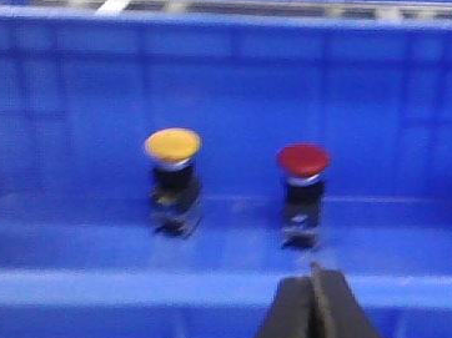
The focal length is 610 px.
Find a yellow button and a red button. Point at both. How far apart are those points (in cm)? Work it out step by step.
Yellow button: at (172, 145), depth ≈ 45.7 cm
Red button: at (302, 160), depth ≈ 44.8 cm
Offset across the image ≈ 9.7 cm
Depth offset = 45.7 - 44.8 = 0.9 cm
Straight-line distance = sqrt(offset across the image^2 + depth offset^2) = sqrt(9.7^2 + 0.9^2) = 9.7 cm
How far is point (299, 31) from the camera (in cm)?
46.6
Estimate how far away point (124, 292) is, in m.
0.185
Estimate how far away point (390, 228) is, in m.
0.504
